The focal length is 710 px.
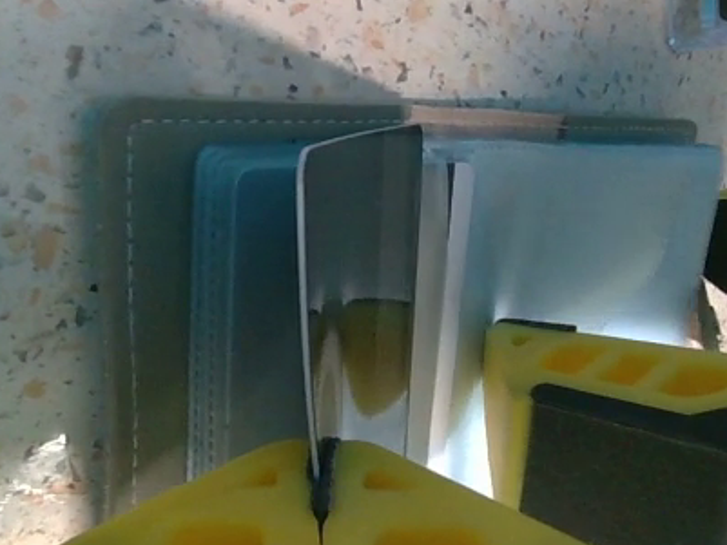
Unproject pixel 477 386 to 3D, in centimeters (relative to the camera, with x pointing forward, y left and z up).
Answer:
(14.9, -2.3, -2.3)

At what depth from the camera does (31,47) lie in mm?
83

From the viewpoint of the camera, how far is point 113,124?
0.301 ft

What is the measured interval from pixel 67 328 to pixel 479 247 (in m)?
0.077

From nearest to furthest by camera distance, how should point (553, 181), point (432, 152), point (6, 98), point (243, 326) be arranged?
point (6, 98) → point (243, 326) → point (432, 152) → point (553, 181)

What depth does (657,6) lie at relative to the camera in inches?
6.93

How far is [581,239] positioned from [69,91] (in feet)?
0.368

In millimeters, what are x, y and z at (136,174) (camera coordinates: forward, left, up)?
(96, 32, 14)

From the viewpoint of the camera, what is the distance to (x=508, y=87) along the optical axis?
0.145m

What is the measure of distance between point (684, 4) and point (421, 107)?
0.095m

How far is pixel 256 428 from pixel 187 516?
0.039m

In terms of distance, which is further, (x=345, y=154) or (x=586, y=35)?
(x=586, y=35)

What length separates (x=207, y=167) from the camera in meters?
0.099

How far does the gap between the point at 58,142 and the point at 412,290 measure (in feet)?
0.215

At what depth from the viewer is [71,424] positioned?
10.0 centimetres

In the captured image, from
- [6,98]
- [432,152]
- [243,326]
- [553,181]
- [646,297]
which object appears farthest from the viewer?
[646,297]

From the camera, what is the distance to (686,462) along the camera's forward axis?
0.100 metres

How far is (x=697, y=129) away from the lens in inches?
8.11

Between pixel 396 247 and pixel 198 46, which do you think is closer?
pixel 198 46

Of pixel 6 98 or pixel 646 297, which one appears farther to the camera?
pixel 646 297

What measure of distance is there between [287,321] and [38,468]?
41 millimetres

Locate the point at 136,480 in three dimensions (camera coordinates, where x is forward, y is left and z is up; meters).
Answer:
(0.108, 0.035, -0.032)

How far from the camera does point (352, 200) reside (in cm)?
11.0
